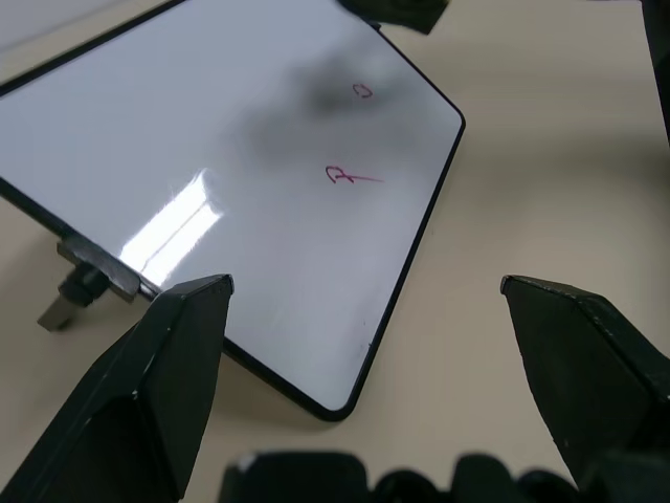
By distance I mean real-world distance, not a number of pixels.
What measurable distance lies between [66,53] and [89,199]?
0.072 m

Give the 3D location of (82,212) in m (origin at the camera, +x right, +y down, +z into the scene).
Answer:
(-0.099, -0.017, 0.160)

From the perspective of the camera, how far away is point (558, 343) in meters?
0.079

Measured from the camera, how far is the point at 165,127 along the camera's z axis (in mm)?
195

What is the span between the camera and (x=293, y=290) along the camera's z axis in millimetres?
202

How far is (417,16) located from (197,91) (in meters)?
0.116

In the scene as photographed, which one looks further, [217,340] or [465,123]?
[465,123]

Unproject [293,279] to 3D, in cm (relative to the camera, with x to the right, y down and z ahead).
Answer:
(-2.0, 1.2, 20.4)

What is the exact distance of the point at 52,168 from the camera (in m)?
0.160

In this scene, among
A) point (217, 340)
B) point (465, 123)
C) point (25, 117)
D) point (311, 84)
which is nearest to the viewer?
point (217, 340)

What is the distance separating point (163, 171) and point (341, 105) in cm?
13.5

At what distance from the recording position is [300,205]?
22.4 cm

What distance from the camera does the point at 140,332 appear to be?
6.8 centimetres

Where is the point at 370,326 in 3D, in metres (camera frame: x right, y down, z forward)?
(0.019, 0.038, 0.219)

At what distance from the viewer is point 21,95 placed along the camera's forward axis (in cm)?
16.2

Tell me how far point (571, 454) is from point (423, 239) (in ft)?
0.667

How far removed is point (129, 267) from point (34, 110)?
0.074m

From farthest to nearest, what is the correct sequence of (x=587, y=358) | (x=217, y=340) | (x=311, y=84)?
(x=311, y=84)
(x=217, y=340)
(x=587, y=358)

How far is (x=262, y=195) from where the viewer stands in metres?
0.212

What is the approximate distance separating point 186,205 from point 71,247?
0.167 ft

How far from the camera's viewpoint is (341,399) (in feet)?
0.638

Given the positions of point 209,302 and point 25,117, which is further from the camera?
point 25,117

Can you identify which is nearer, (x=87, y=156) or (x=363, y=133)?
(x=87, y=156)
